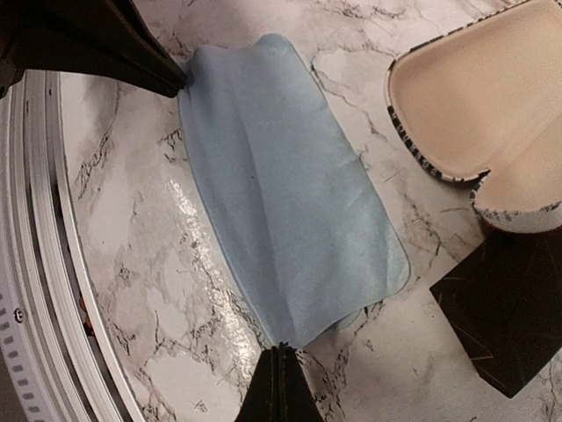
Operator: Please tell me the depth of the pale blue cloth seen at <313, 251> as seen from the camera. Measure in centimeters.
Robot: 12.0 centimeters
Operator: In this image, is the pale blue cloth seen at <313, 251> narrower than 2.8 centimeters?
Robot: No
